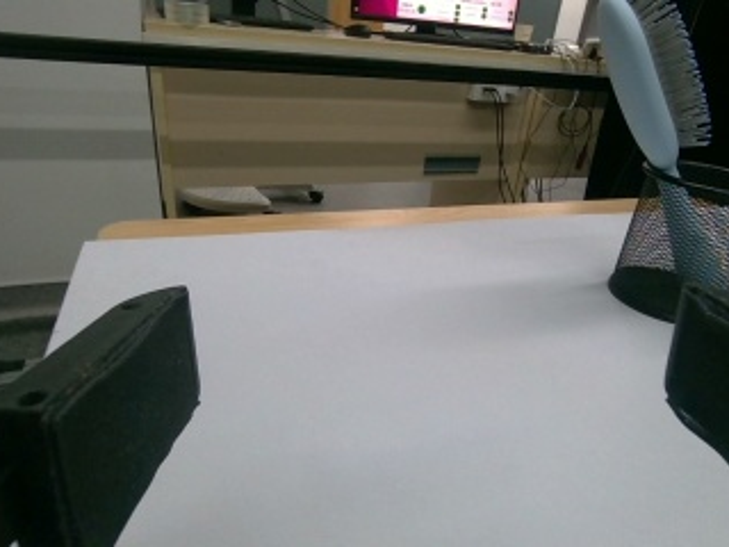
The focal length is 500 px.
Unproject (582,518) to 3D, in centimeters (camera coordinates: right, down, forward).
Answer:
(8.8, 9.9, 19.7)

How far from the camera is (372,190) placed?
94.87 inches

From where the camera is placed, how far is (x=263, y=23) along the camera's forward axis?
1506 millimetres

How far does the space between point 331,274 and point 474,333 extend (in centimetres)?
11.7

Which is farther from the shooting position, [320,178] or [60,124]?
[320,178]

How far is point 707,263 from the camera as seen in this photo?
0.32m

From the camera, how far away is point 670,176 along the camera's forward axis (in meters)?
0.32

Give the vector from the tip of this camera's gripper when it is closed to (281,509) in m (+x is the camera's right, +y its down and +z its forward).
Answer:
(-0.045, 0.084, 0.078)

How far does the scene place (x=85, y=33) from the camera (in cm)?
115.4

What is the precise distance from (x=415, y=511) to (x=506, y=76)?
1229mm

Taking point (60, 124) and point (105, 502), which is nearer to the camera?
point (105, 502)

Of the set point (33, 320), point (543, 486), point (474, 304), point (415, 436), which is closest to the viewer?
point (543, 486)

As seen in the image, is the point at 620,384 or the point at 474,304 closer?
the point at 620,384

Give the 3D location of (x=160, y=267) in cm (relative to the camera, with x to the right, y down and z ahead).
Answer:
(-14.6, -0.4, 35.9)

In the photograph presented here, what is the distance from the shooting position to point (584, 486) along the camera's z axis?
0.21 metres

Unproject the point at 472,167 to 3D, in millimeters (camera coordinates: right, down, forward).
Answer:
(371, -362, 1681)

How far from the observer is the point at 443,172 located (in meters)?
1.66

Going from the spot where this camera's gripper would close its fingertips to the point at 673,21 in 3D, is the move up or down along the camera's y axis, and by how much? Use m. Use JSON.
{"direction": "up", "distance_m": 0.157}

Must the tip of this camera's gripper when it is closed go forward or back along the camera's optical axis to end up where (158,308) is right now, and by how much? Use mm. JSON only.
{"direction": "back", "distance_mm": 31}

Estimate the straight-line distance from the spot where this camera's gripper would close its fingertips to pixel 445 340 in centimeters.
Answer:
19.8

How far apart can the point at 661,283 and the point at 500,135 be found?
1414 millimetres

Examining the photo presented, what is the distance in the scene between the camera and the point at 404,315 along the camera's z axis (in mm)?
326

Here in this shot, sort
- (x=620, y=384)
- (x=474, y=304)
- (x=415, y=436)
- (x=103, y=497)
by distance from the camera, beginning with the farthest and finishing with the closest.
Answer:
(x=474, y=304), (x=620, y=384), (x=415, y=436), (x=103, y=497)

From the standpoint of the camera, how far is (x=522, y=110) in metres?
1.63

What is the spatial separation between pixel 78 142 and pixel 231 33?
18.36 inches

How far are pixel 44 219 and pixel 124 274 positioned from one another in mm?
1162

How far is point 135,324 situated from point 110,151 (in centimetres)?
137.6
